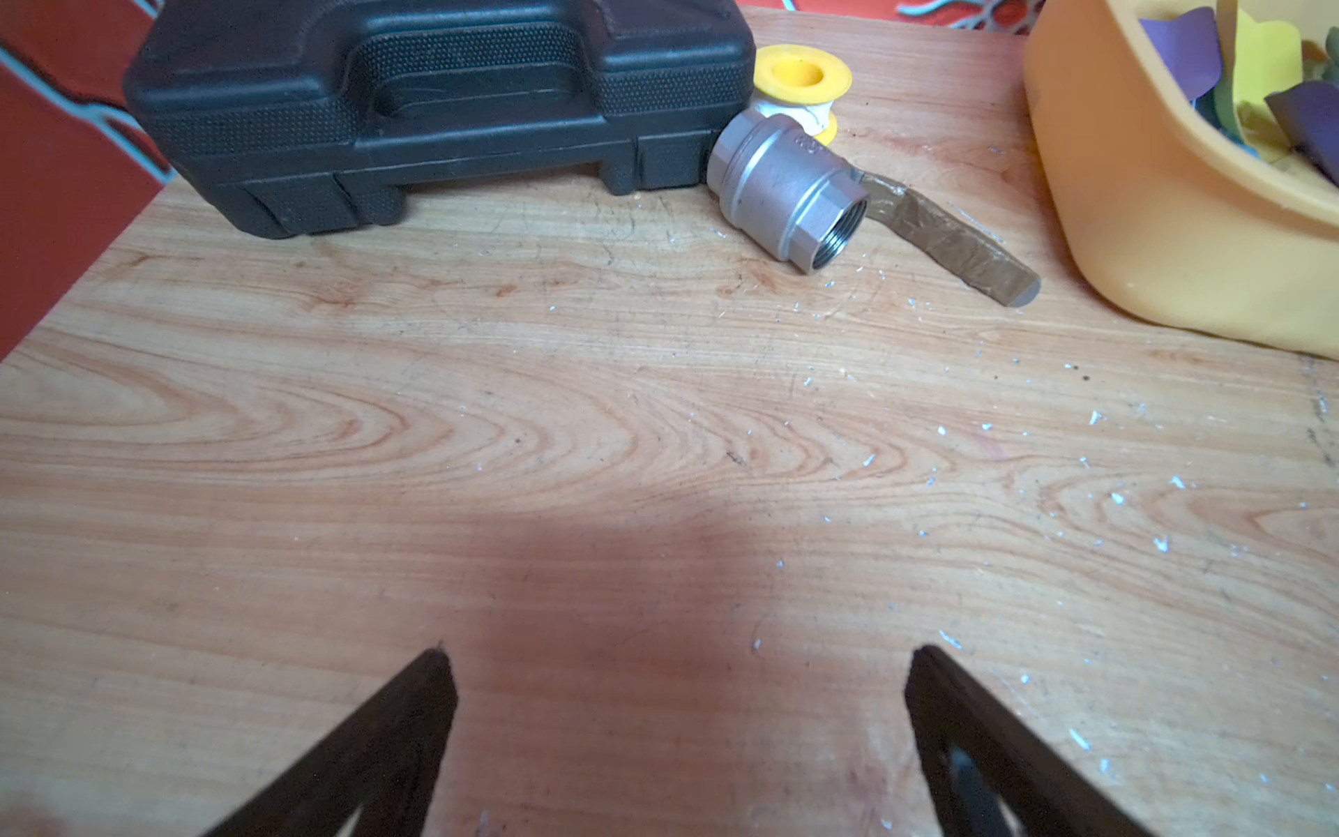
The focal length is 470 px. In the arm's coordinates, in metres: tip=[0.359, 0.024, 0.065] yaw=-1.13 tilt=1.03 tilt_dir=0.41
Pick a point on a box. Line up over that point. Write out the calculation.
Box: pixel (1159, 238)
Going straight down, the gripper lands at: (671, 684)
Gap right in the picture: about 0.183 m
Gap up in the picture: about 0.135 m
Picture right, in the arm's axes = (cos(yaw), sin(yaw)) = (cos(-1.13), sin(-1.13)) = (0.427, -0.904)
Picture up, in the arm's axes = (-sin(yaw), cos(yaw)) = (0.904, 0.427)
Move = gap right * picture right + gap up * picture up = 0.183 * (0.427, -0.904) + 0.135 * (0.904, 0.427) = (0.200, -0.108) m
New position = tip + move = (0.359, 0.024) + (0.200, -0.108) = (0.559, -0.084) m
Distance to move = sqrt(0.200^2 + (-0.108)^2) = 0.227 m
Lined up already (within 0.02 m)? 0.227 >= 0.02, so no
